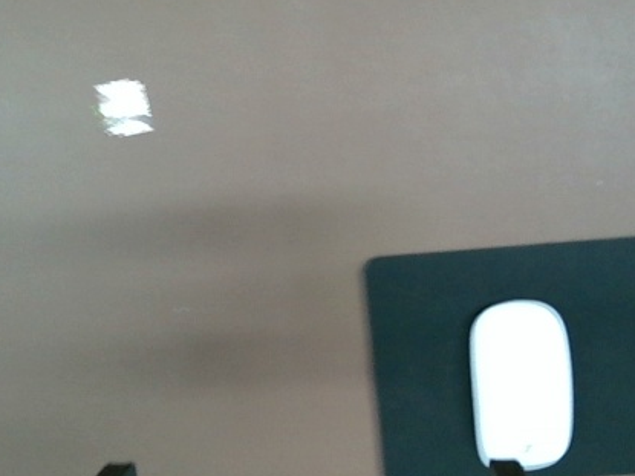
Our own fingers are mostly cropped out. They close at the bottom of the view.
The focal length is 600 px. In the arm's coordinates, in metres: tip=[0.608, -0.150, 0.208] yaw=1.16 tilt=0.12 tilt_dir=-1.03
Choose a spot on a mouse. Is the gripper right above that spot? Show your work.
Mouse: at (521, 383)
Where the gripper would land: (361, 280)
Offset right in the picture ≈ 0.100 m
Offset up in the picture ≈ -0.065 m
Picture right, in the arm's axes = (cos(yaw), sin(yaw)) = (cos(1.16), sin(1.16)) = (0.399, 0.917)
Picture up, in the arm's axes = (-sin(yaw), cos(yaw)) = (-0.917, 0.399)
Move = offset right × picture right + offset up × picture up = 0.100 × (0.399, 0.917) + (-0.065) × (-0.917, 0.399) = (0.100, 0.066) m
New position = tip + move = (0.608, -0.150) + (0.100, 0.066) = (0.708, -0.084) m
Length of the move = √(0.100² + 0.066²) = 0.120 m
Lined up (within 0.02 m)? 0.120 ≥ 0.02, so no
